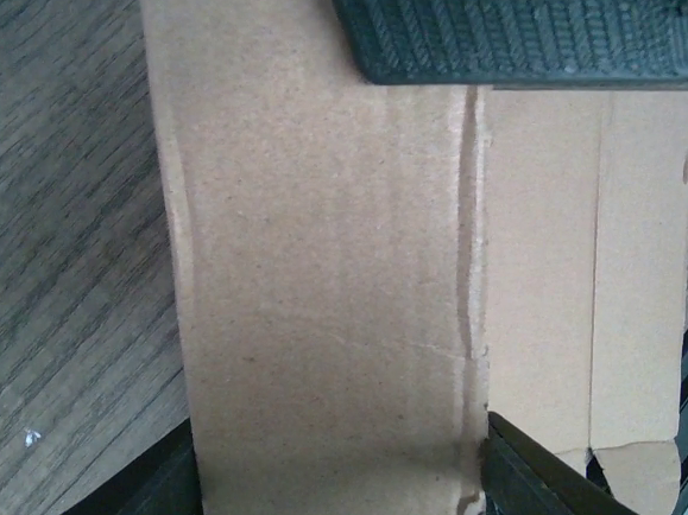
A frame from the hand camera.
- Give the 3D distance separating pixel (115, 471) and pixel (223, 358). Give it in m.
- 0.132 m
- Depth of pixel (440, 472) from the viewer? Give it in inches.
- 3.1 in
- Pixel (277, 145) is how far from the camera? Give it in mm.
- 68 mm
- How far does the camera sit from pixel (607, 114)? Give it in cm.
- 20.7 cm
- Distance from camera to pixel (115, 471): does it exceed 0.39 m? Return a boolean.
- False
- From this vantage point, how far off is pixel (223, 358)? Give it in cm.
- 7.2 cm
